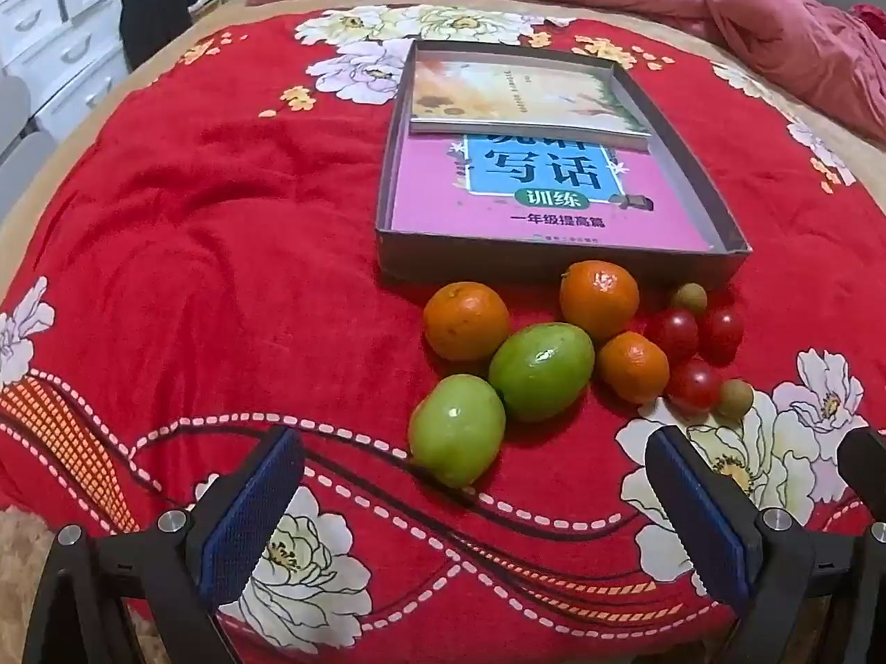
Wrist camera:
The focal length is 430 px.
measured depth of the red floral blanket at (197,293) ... 8 in
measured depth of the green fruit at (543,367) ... 7 in
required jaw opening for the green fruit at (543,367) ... 2 in
